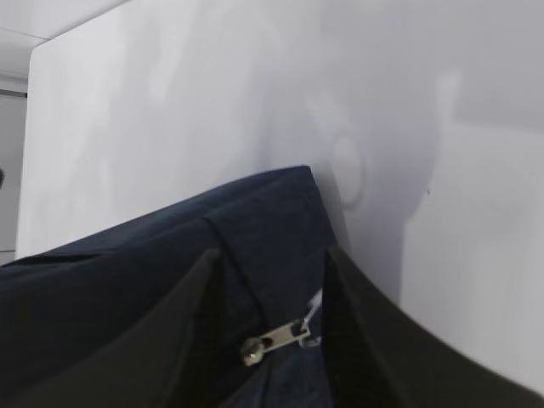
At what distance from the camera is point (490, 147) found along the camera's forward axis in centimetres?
17.2

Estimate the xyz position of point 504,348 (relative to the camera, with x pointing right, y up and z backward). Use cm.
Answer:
(9.1, -6.3, -16.6)

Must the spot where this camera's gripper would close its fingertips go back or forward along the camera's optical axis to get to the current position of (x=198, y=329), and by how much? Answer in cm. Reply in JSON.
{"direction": "back", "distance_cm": 3.8}

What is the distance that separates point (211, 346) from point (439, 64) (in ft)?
0.51

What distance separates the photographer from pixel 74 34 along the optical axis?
0.56 m

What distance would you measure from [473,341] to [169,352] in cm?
14.9

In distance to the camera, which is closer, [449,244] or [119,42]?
[449,244]

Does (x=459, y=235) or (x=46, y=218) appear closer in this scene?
(x=459, y=235)

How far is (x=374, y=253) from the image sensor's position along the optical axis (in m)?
0.21

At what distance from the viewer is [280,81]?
0.27 m

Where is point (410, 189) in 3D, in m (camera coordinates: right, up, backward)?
(0.064, 0.000, -0.197)

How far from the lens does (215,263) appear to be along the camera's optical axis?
0.10 m

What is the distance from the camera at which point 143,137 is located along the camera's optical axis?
1.329 feet

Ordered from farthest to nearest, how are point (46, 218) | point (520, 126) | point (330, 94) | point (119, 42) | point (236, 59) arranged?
point (46, 218), point (119, 42), point (236, 59), point (330, 94), point (520, 126)

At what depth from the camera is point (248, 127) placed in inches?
11.32

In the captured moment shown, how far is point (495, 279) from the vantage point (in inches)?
6.66

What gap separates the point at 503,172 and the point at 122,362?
0.16m

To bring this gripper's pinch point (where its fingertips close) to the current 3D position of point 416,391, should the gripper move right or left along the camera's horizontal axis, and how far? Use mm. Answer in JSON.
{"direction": "right", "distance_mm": 21}

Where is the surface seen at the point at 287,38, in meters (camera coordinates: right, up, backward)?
(0.009, 0.093, -0.260)

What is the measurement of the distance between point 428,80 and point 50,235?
57.4 cm

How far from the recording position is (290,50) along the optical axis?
0.26 meters

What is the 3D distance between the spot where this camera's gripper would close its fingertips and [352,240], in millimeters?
109

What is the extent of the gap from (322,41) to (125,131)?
26.8cm

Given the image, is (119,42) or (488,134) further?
(119,42)

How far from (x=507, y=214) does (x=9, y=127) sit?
3.272ft

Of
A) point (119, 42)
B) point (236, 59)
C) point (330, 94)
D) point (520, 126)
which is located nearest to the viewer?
point (520, 126)

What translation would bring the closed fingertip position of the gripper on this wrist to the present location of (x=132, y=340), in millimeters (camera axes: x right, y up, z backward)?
(-24, -1, 47)
